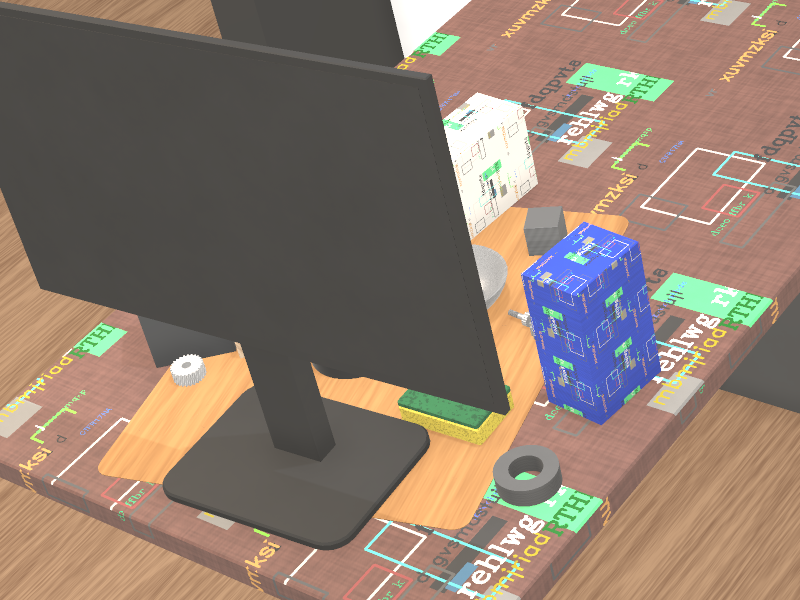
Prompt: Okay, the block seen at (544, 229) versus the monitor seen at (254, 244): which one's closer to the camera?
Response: The monitor is closer.

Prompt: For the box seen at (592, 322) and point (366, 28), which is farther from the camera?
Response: Point (366, 28), it's more distant.

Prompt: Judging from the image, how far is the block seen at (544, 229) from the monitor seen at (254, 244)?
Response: Roughly 44 centimeters in a straight line.

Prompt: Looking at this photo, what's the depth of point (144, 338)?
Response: Roughly 214 centimeters from the viewpoint.

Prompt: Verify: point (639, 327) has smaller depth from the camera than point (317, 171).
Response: No.

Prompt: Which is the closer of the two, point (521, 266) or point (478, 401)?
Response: I'd say point (478, 401).

